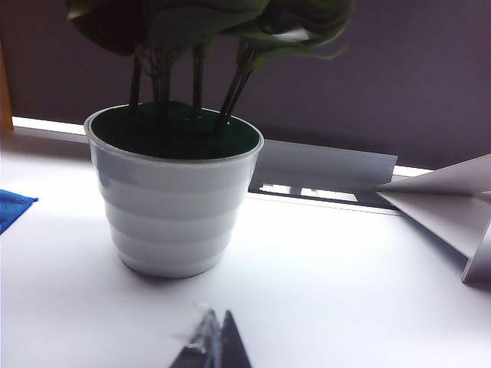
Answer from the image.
Approach-axis distance from fingertips to the blue cloth @ <11, 208>, please.
A. 0.78m B. 0.46m C. 0.16m D. 0.27m
D. 0.27m
aim check on the white plant pot @ <173, 208>, tolerance 0.051m
A. Yes B. No
B. No
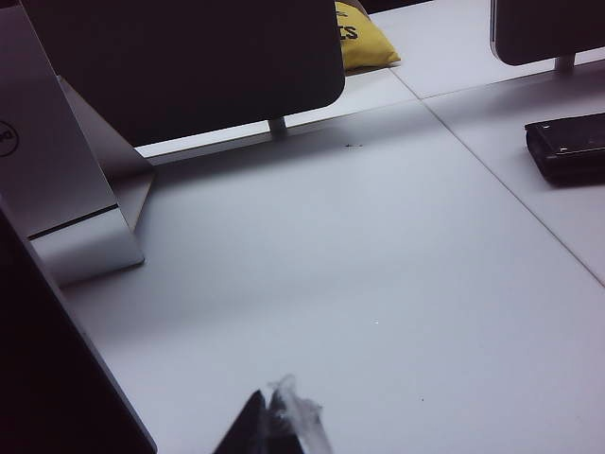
Approach-axis distance from fingertips to the stand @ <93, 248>, please.
A. 1.16m B. 0.24m C. 2.55m D. 0.53m
B. 0.24m
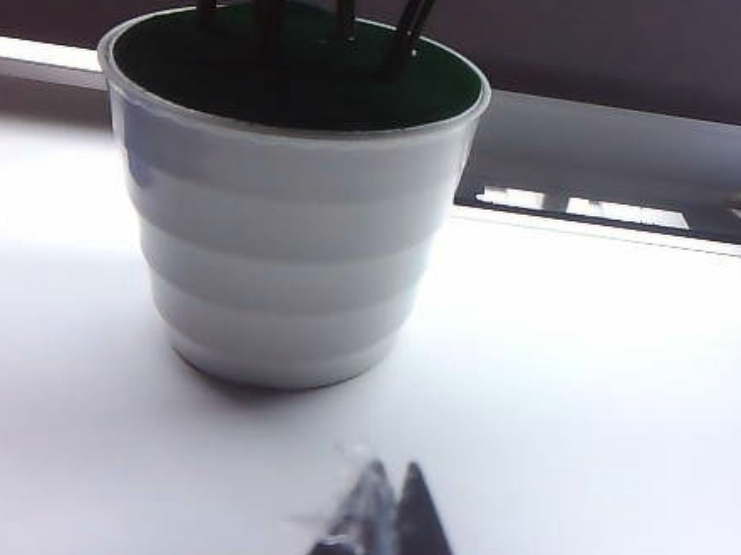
Approach-axis distance from fingertips to the plant pot @ <292, 228>, please.
A. 0.05m B. 0.12m C. 0.18m D. 0.08m
C. 0.18m
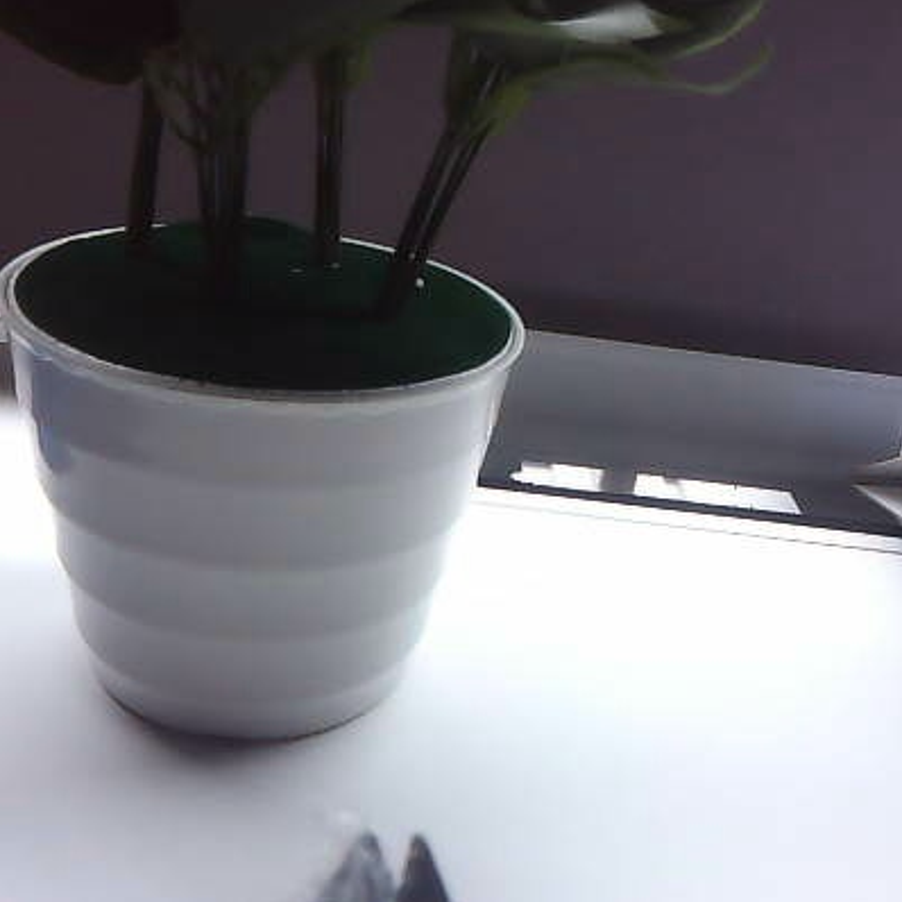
Approach-axis distance from fingertips to the white plant pot @ <261, 497>, please.
A. 0.18m B. 0.32m
A. 0.18m
